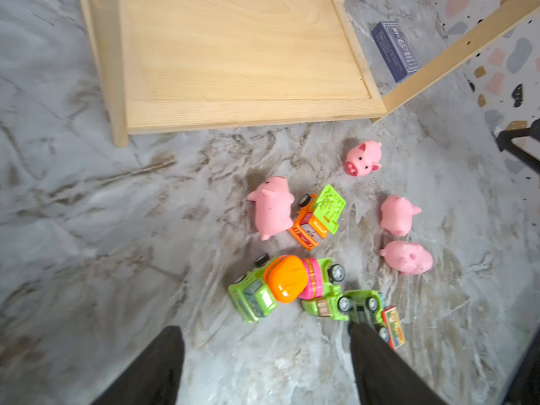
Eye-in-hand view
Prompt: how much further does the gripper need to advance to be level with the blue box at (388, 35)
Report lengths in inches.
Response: About 14.7 in.

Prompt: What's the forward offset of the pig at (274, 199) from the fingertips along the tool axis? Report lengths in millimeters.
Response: About 100 mm.

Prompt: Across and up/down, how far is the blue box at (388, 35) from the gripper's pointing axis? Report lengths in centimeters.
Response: Right: 18.8 cm; up: 13.4 cm.

